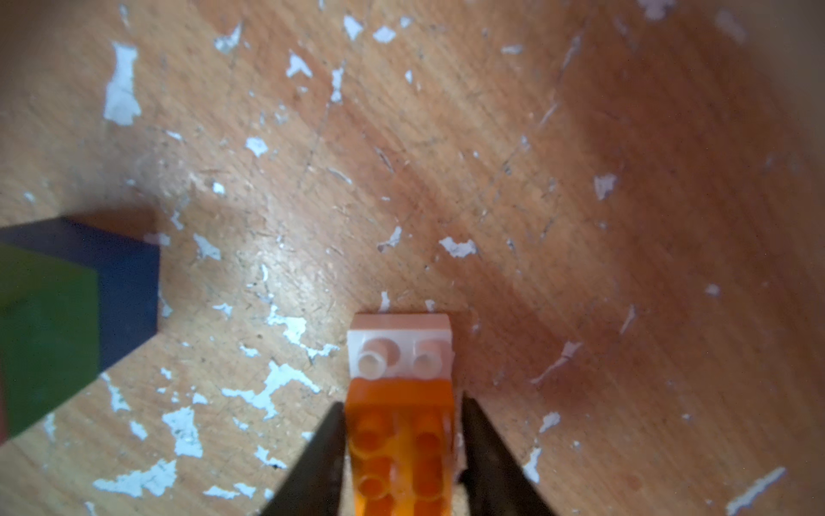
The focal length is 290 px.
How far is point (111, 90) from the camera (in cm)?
7.9
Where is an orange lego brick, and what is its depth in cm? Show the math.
Location: (402, 450)
Endpoints: (348, 446), (452, 446)
Apparent size = 452 − 348 = 104 px
Physical size ≈ 3.0 cm
Distance from the camera = focal length × physical size / apparent size = 290 × 3.0 / 104 = 8.4 cm
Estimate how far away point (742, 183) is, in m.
0.083
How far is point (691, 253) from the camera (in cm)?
8.9
